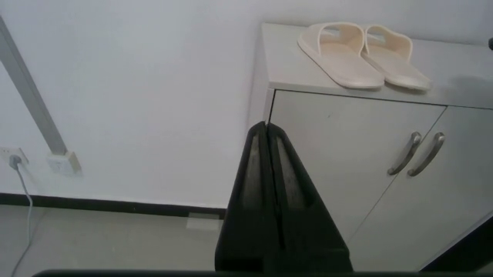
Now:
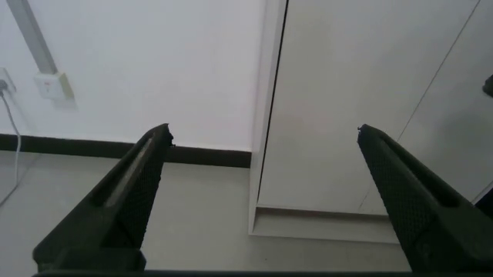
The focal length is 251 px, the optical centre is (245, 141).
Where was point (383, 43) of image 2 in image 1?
[330, 204]
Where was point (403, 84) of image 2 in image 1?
[346, 221]
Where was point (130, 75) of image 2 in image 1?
[131, 157]
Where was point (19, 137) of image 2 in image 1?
[29, 197]
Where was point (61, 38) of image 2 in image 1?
[71, 131]
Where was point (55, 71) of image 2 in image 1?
[65, 152]
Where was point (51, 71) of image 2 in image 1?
[62, 153]
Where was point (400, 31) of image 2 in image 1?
[342, 199]
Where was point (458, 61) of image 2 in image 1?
[385, 212]
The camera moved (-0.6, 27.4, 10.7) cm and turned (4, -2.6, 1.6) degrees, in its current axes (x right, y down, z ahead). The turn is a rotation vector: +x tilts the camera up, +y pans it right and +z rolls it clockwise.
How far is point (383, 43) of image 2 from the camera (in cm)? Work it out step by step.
Match in image 1: (330, 204)
Lens distortion: small
Corrected for the turn = (330, 204) rotated by (-4, 2.6, -1.6) degrees = (347, 222)
Shift in y = 222 - 43 = 179 px
Pixels from centre = 222 - 141 = 81 px
Depth = (focal length · move down - pixels from centre · move ahead) / shift = (251 · 27.4 - 81 · 10.7) / 179 = (6877.4 - 866.7) / 179 = 6010.7 / 179 = 33.6 cm
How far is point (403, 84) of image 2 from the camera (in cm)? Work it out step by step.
Match in image 1: (346, 221)
Lens distortion: small
Corrected for the turn = (346, 221) rotated by (-4, 2.6, -1.6) degrees = (365, 239)
Shift in y = 239 - 84 = 155 px
Pixels from centre = 239 - 141 = 98 px
Depth = (focal length · move down - pixels from centre · move ahead) / shift = (251 · 27.4 - 98 · 10.7) / 155 = (6877.4 - 1048.6) / 155 = 5828.8 / 155 = 37.6 cm
